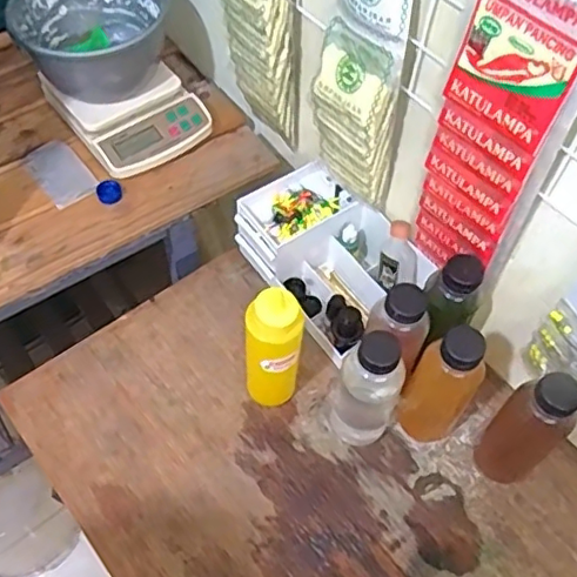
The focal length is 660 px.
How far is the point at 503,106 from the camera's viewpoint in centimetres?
53.9

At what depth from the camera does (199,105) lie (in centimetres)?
89.8

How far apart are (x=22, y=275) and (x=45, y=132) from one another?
24.6cm

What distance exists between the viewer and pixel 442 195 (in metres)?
0.674

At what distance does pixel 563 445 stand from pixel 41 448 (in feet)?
2.021

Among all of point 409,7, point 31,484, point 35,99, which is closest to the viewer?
point 409,7

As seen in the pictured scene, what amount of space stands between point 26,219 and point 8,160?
11.6cm

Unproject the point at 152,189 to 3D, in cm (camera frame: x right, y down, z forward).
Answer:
(-17.9, -12.9, 86.1)

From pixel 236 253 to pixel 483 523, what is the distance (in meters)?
0.453

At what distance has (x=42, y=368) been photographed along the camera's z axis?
80.5cm

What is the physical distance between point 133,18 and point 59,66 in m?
0.172

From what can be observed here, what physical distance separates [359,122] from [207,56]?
399 millimetres

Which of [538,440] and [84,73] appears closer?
[538,440]

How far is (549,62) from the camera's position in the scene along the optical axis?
0.496 meters

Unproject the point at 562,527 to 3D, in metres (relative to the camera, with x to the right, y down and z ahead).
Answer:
(0.303, 0.264, 0.726)

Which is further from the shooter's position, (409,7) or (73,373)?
(73,373)

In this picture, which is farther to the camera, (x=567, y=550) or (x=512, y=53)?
(x=567, y=550)

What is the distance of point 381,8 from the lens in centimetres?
59.6

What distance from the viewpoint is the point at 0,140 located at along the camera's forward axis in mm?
909

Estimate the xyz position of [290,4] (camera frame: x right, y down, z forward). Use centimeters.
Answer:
(0.3, -31.1, 72.0)

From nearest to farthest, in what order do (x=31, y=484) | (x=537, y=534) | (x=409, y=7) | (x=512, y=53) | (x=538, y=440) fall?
(x=512, y=53), (x=409, y=7), (x=538, y=440), (x=537, y=534), (x=31, y=484)

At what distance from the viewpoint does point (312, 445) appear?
0.763m

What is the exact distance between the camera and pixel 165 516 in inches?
28.05
